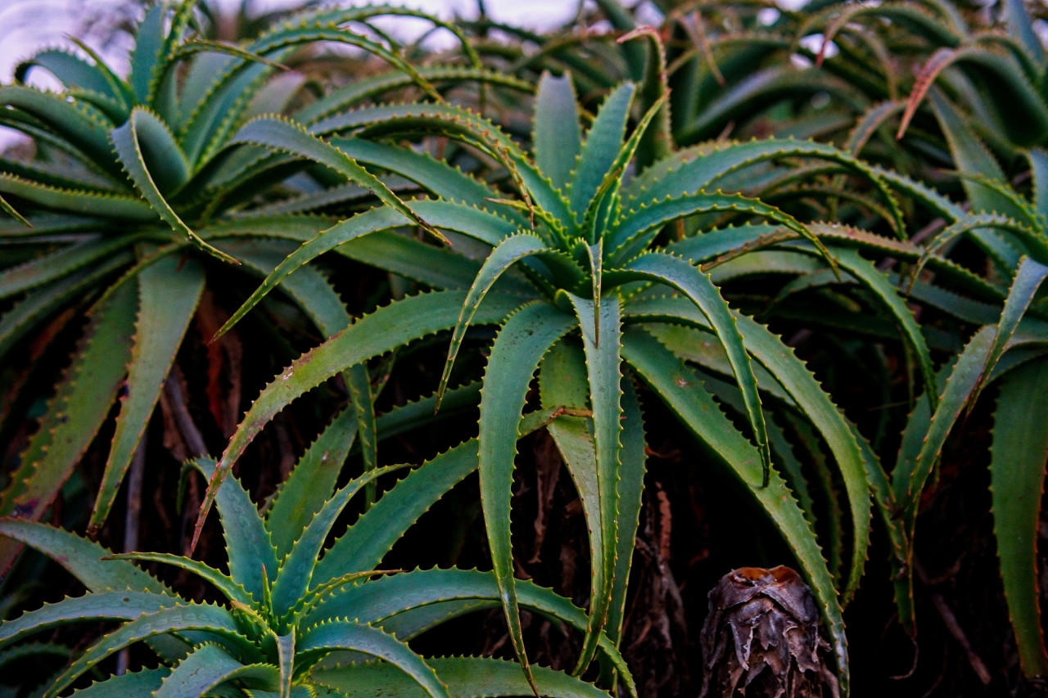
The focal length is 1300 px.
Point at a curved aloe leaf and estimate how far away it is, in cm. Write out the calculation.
Pixel: (502, 441)
Edges: (524, 306), (530, 680)
Size in the image = sqrt((530 - 524)^2 + (680 - 306)^2) = 374 px
True size: about 37.3 cm
Distance from the camera = focal length * true size / size in the image = 1300 * 37.3 / 374 = 129.7 cm
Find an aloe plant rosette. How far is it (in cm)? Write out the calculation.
Pixel: (586, 321)
Edges: (246, 127), (864, 551)
Size in the image = sqrt((864 - 246)^2 + (551 - 127)^2) = 749 px
True size: about 81.5 cm
Distance from the camera = focal length * true size / size in the image = 1300 * 81.5 / 749 = 141.5 cm
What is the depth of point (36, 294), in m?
1.659
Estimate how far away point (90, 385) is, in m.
1.550
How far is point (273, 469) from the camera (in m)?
1.655
